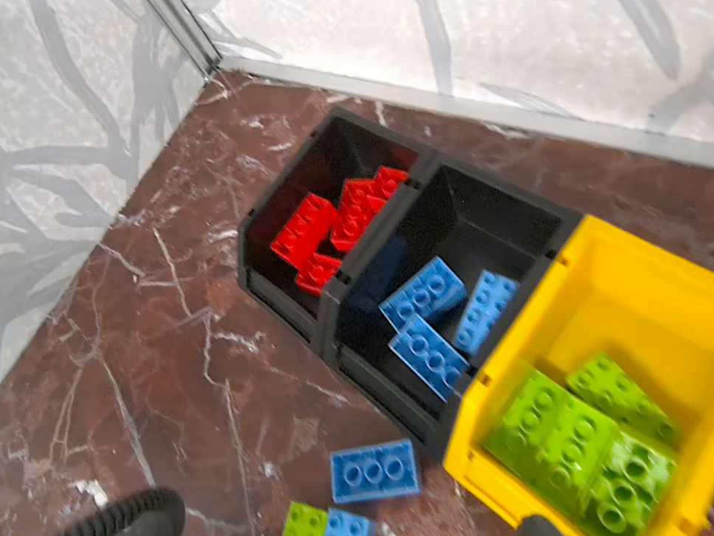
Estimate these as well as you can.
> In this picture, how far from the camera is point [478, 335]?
about 0.381 m
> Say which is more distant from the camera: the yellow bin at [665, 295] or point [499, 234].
point [499, 234]
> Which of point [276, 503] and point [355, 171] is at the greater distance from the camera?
point [355, 171]
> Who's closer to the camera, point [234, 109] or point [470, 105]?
point [470, 105]
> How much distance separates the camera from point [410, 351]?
about 0.386 m
